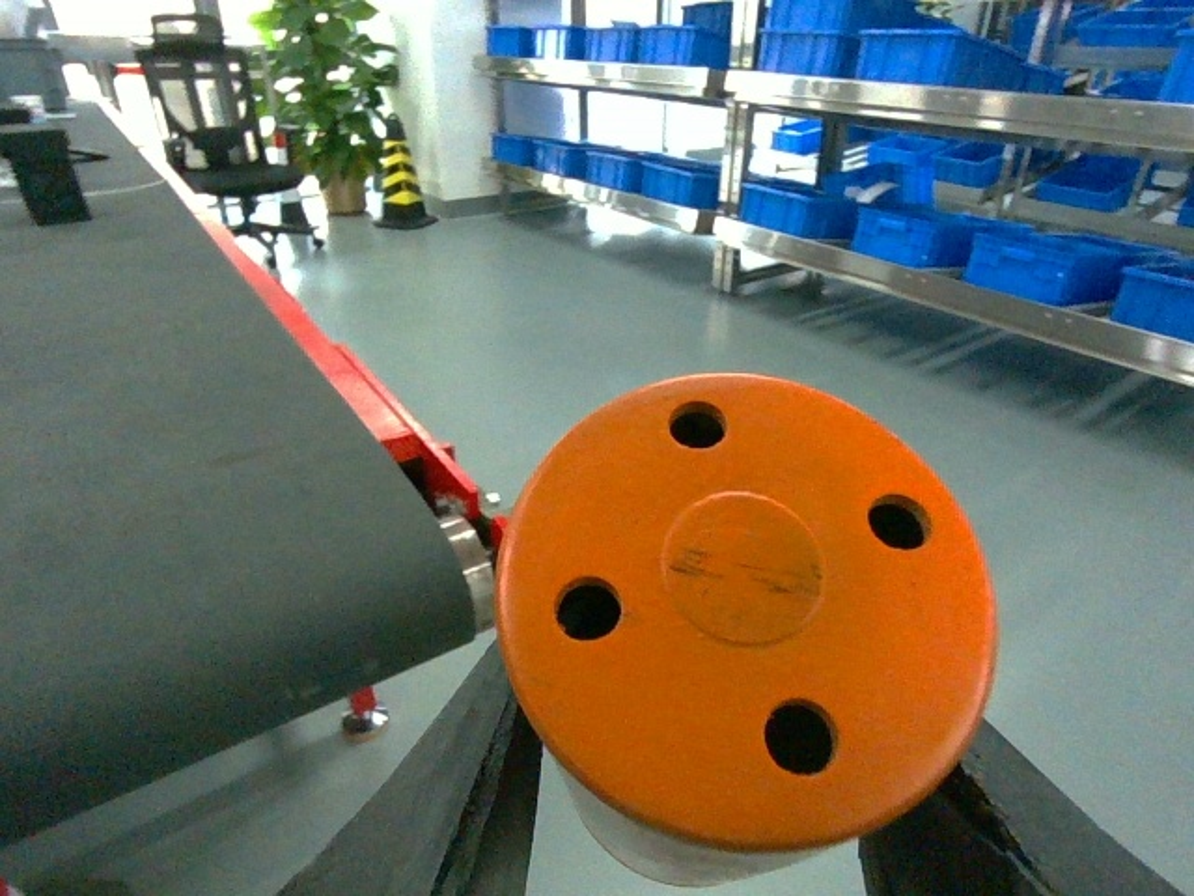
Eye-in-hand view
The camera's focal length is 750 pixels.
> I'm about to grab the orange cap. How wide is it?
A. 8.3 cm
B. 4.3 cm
B
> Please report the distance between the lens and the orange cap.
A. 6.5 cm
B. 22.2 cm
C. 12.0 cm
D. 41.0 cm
A
